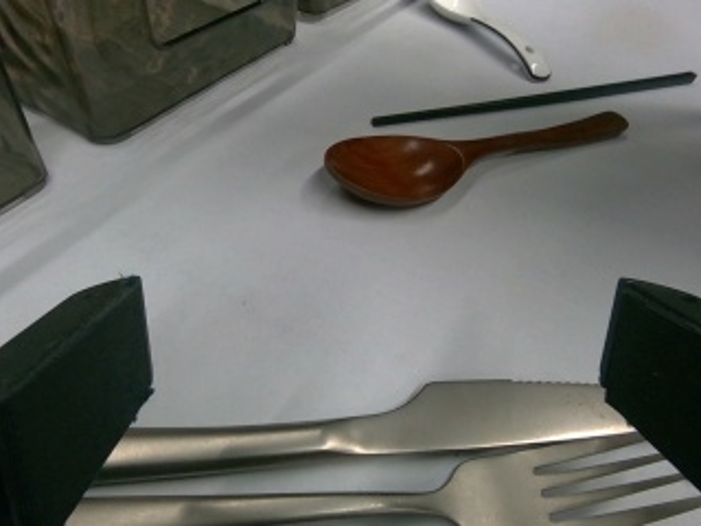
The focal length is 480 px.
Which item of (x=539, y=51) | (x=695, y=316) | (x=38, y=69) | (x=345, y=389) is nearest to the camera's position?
(x=695, y=316)

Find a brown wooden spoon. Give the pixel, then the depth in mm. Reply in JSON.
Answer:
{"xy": [406, 167], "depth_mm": 200}

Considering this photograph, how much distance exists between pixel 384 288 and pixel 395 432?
0.055 m

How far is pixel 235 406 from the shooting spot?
135 millimetres

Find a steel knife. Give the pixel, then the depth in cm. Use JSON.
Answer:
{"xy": [384, 424], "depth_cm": 13.4}

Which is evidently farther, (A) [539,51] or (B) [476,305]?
(A) [539,51]

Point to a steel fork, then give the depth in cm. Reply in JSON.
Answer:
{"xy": [483, 494], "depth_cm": 12.6}

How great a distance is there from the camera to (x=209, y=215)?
0.604 ft

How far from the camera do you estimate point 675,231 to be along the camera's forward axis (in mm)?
216

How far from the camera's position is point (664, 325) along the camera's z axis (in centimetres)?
6.7

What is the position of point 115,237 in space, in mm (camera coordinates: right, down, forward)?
(-86, -9, 170)

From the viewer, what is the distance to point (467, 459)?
0.133 metres

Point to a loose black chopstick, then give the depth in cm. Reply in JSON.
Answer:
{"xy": [535, 99], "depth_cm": 28.0}

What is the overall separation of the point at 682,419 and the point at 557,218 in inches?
6.24

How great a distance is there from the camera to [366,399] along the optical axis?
14.3 cm

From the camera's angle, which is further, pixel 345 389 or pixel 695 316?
pixel 345 389

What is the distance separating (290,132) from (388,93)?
70mm

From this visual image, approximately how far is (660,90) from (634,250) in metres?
0.169

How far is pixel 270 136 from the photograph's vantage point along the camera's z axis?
0.223 metres

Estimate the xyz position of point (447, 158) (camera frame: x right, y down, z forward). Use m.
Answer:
(0.042, -0.045, 0.207)

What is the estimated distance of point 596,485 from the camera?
0.133m
